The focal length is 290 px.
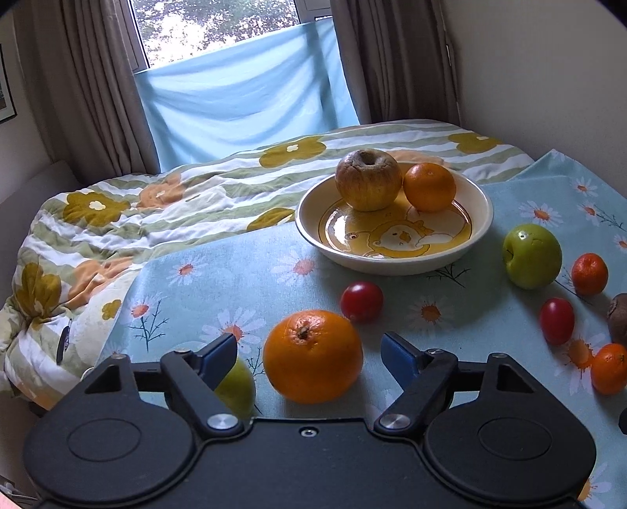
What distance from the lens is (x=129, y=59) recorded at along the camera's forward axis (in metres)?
1.01

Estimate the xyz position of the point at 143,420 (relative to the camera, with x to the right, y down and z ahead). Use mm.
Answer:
(-40, 36, 56)

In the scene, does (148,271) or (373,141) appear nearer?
(148,271)

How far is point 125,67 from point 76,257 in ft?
3.34

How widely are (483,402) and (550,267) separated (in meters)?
0.18

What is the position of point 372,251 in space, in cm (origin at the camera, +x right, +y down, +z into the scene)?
(5.9, -1.9, 26.6)

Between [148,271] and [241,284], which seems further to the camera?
[148,271]

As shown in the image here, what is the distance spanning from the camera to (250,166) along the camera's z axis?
104.4cm

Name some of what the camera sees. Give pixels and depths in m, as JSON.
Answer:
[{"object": "flowered quilt", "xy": [164, 204], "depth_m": 1.039}]

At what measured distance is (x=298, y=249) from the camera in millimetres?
305

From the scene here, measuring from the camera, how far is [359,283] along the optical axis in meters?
0.22

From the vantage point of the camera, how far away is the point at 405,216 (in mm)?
297

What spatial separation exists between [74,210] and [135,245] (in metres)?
0.41

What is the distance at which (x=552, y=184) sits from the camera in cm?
30.4

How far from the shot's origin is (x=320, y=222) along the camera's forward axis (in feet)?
1.04

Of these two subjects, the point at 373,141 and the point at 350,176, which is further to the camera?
the point at 373,141

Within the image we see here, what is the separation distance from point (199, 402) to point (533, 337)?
218 millimetres

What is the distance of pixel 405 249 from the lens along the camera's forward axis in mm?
258
